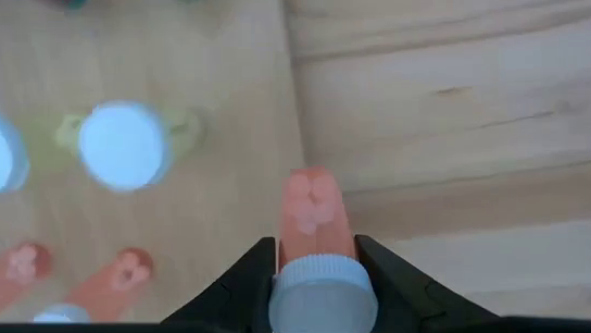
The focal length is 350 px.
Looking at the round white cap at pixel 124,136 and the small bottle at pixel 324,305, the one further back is the round white cap.
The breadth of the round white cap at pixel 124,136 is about 2.6 centimeters.
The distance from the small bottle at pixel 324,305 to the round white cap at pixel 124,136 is 7.4 centimeters.
